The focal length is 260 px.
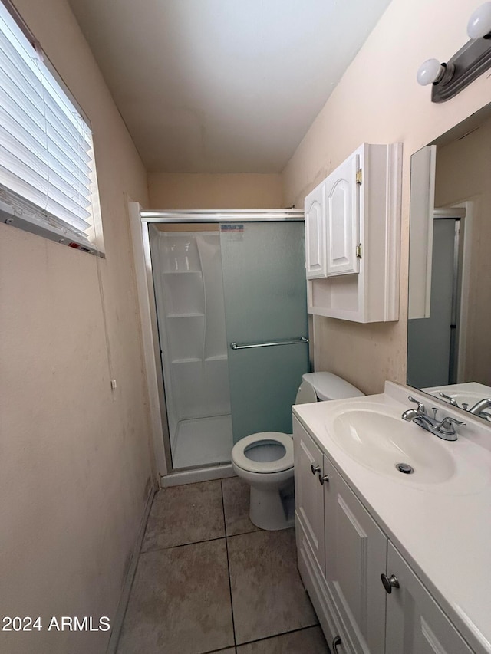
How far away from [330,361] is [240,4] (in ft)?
5.83

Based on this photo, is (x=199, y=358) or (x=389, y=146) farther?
(x=199, y=358)

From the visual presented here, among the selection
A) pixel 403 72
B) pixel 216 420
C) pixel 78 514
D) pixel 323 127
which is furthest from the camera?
pixel 216 420

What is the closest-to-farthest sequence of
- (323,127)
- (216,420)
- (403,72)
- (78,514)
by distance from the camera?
(78,514) → (403,72) → (323,127) → (216,420)

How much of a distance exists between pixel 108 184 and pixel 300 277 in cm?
132

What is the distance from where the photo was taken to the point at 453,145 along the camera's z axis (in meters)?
0.84

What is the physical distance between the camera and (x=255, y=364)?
197cm

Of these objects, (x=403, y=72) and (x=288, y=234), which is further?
(x=288, y=234)

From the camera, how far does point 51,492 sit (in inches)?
27.1

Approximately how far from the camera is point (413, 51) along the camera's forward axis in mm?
929

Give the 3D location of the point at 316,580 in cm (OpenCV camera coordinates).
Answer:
(28, 101, 101)

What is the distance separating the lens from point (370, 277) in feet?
3.67

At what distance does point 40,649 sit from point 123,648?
65 cm

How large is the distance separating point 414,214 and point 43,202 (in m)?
1.30

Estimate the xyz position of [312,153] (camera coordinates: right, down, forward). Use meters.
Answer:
(0.45, -1.17, 1.74)

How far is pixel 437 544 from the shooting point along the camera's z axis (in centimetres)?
51

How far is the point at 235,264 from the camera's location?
72.3 inches

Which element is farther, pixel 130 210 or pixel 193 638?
pixel 130 210

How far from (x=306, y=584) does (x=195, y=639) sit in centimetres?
49

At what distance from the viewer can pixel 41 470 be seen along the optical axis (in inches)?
25.9

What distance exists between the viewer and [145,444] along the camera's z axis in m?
1.70

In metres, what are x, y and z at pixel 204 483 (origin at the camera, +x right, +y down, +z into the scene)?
(-0.30, 1.16, 1.89)

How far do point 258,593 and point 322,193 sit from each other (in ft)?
6.39
